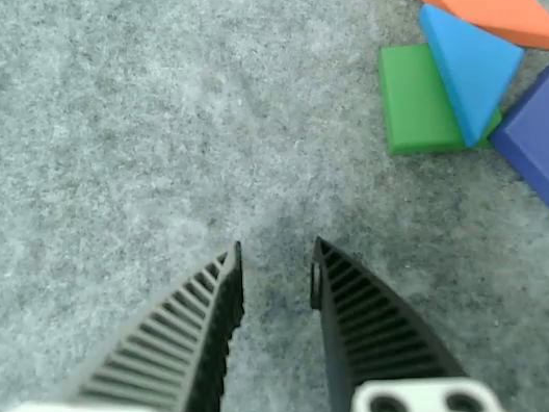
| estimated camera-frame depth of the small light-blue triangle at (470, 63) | 13.5 centimeters |
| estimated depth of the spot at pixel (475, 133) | 12.8 centimeters |
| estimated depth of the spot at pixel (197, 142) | 15.6 centimeters |
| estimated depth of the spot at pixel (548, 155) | 13.7 centimeters |
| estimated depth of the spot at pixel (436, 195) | 14.4 centimeters |
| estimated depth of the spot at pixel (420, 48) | 14.4 centimeters |
